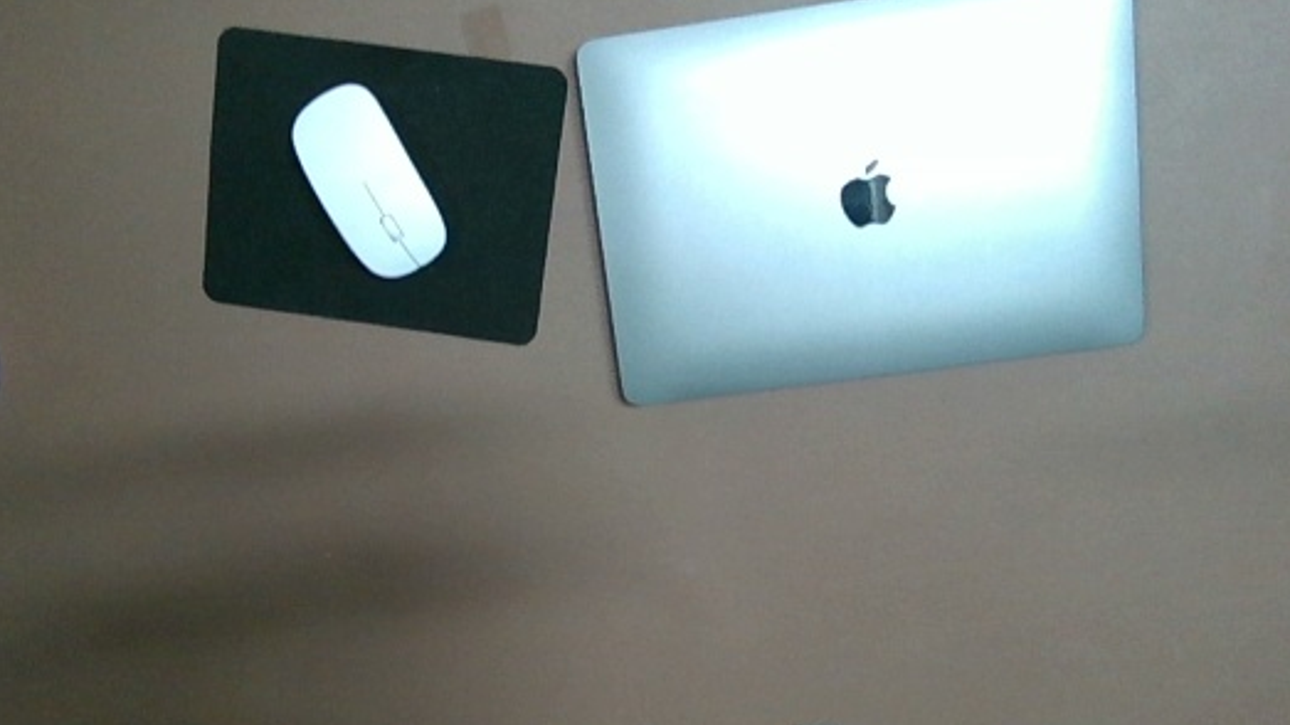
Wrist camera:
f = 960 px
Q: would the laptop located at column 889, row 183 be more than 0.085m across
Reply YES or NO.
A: YES
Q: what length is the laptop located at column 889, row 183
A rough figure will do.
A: 0.30m
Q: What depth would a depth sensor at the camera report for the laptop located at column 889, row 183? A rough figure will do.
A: 0.54m
